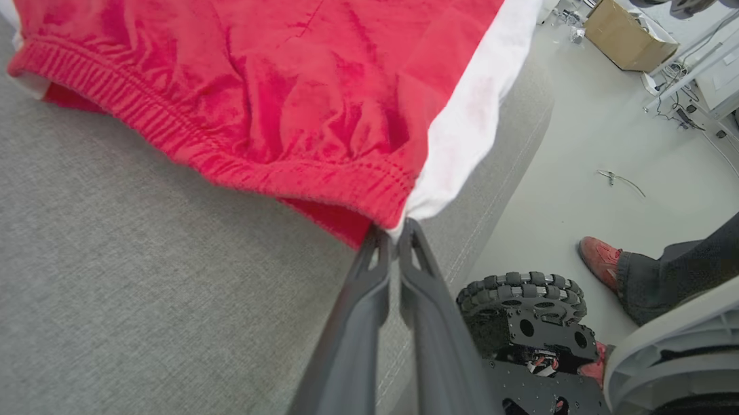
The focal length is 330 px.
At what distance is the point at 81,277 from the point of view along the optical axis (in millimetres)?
135

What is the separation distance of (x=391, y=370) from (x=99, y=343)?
0.128 m

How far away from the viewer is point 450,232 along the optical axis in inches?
9.71

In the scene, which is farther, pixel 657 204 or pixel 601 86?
pixel 601 86

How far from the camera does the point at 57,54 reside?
0.518ft

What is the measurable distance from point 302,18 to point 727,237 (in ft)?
2.484

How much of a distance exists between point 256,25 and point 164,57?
0.071 meters

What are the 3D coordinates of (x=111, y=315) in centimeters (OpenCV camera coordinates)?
(-10.4, 4.4, 13.4)

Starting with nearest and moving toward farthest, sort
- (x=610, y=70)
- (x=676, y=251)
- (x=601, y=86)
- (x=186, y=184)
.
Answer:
(x=186, y=184) → (x=676, y=251) → (x=601, y=86) → (x=610, y=70)

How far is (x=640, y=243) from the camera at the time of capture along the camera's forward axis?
0.936 m

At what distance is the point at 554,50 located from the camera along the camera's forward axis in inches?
63.28

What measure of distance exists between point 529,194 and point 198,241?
89.4cm

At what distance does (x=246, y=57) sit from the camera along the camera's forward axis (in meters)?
0.194

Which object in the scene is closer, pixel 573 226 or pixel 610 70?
pixel 573 226

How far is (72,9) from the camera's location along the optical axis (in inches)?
6.73

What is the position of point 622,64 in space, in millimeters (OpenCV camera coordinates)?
(1500, -850, 1856)

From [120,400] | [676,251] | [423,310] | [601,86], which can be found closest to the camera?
[423,310]

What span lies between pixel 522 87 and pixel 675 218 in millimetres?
1124

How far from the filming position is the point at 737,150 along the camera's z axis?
1.685m

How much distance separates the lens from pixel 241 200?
180 millimetres

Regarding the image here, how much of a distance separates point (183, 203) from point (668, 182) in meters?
1.668

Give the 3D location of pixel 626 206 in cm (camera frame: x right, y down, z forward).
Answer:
(83.5, -0.4, 102.5)
